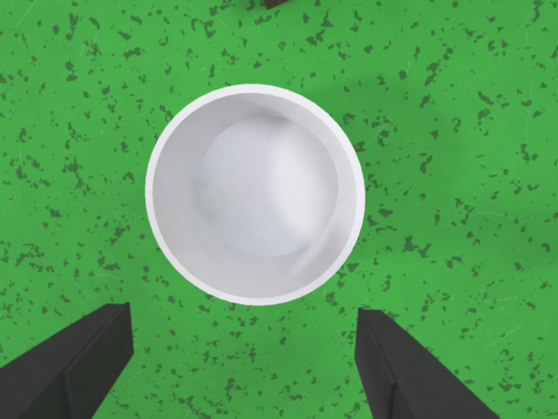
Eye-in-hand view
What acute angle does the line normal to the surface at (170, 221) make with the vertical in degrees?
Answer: 84°.
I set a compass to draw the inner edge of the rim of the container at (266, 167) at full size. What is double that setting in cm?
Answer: 7.5 cm.
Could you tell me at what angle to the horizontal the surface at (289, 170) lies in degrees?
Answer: 0°.
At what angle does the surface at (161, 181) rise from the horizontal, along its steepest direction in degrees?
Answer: 85°.
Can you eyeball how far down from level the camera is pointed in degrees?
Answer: 78°.
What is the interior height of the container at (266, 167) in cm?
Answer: 3.7 cm.
